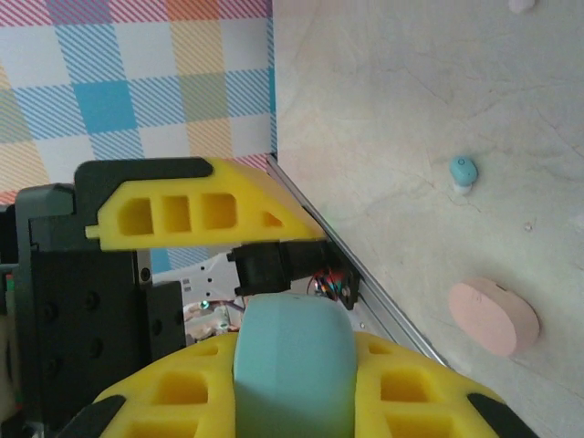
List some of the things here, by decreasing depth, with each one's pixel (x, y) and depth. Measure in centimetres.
- colorful checkered cloth: [81, 80]; 60.3 cm
- blue wireless earbud: [464, 172]; 24.8 cm

